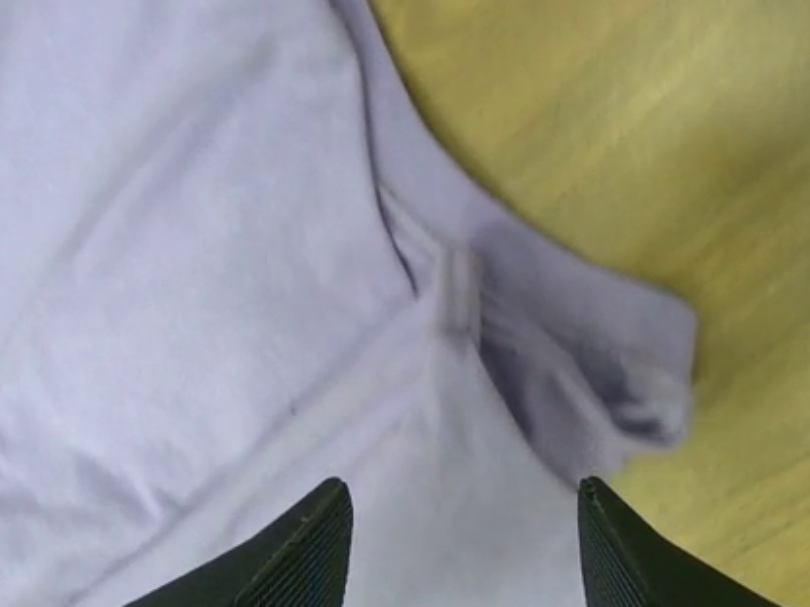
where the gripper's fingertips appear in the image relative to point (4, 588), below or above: Above
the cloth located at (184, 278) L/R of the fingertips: Left
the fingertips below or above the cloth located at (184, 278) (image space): Below
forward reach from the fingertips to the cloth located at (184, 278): 101 millimetres
